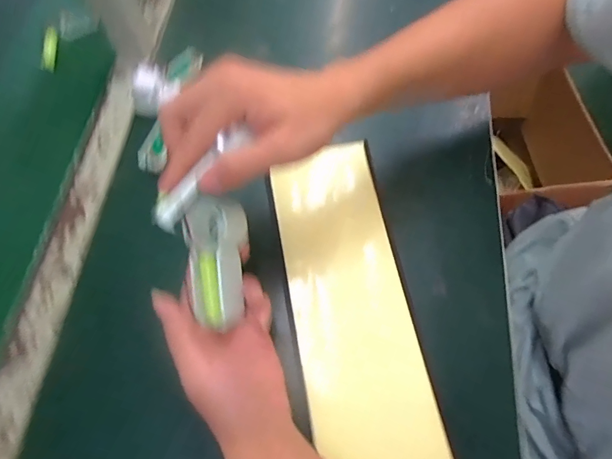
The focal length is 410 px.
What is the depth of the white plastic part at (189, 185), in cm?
28.3
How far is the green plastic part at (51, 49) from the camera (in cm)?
53.5
